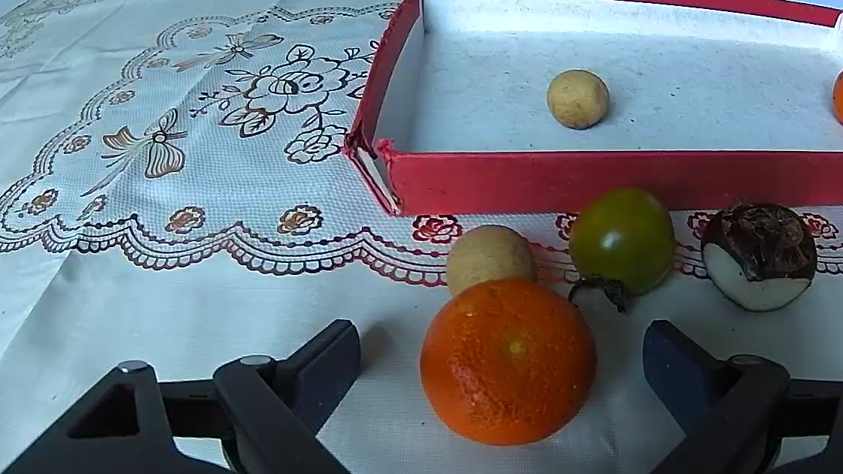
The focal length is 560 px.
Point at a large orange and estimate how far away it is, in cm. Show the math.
Location: (509, 361)
Edges: (419, 362), (596, 362)
Size in pixels = 596 - 419 = 177 px
Real size ≈ 4.2 cm
Depth = focal length · real size / size in pixels = 560 · 4.2 / 177 = 13.3 cm
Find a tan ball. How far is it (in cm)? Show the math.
Location: (492, 260)
Edges: (446, 266), (531, 249)
Size in pixels = √((531 - 446)² + (266 - 249)²) = 87 px
Real size ≈ 2.6 cm
Depth = focal length · real size / size in pixels = 560 · 2.6 / 87 = 16.7 cm
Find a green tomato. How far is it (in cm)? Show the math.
Location: (621, 237)
Edges: (609, 282), (643, 189)
Size in pixels = √((643 - 609)² + (282 - 189)²) = 99 px
Real size ≈ 3.1 cm
Depth = focal length · real size / size in pixels = 560 · 3.1 / 99 = 17.5 cm
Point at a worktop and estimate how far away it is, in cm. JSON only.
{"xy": [96, 297], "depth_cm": 16.5}
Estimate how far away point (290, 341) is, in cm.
16.0
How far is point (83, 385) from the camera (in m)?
0.134
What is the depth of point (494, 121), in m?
0.263
